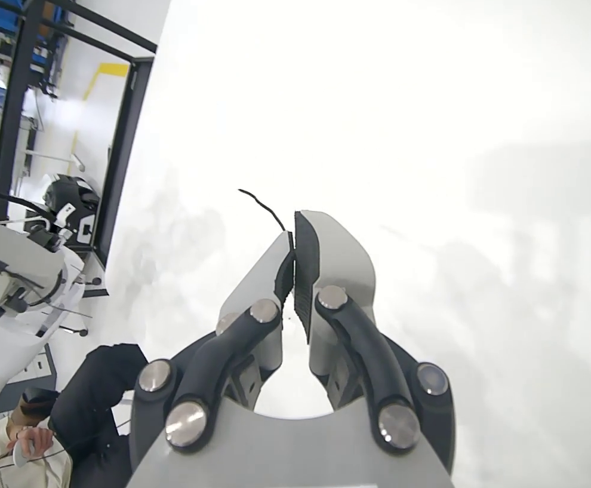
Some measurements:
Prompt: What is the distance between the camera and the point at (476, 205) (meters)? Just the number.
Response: 0.172

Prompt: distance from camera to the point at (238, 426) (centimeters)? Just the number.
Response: 6.2

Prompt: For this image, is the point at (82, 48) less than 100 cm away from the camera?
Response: no

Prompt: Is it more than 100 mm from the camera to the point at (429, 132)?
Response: yes

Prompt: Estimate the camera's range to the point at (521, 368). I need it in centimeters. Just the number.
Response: 15.9

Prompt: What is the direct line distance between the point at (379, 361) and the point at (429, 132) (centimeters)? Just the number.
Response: 17.3

